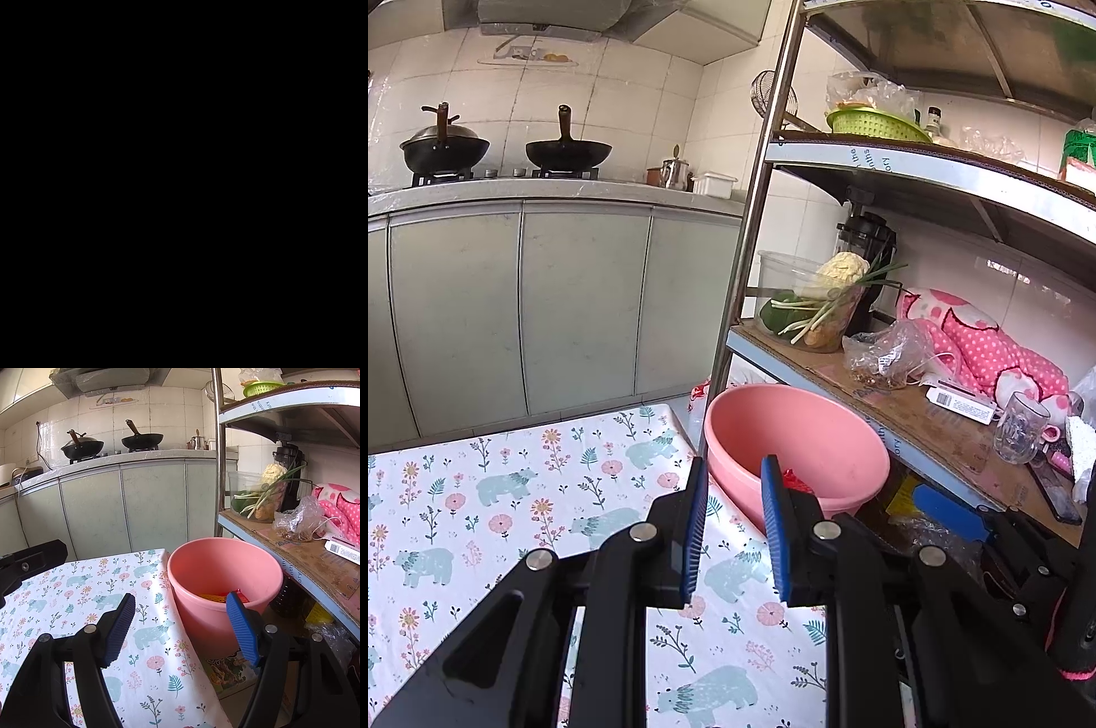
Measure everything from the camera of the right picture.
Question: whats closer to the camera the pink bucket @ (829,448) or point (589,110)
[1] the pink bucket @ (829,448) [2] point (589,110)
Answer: [1]

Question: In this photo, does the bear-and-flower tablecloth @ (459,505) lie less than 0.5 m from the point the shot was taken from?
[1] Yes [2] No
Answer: [1]

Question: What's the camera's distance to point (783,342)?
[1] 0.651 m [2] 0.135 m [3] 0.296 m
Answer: [1]

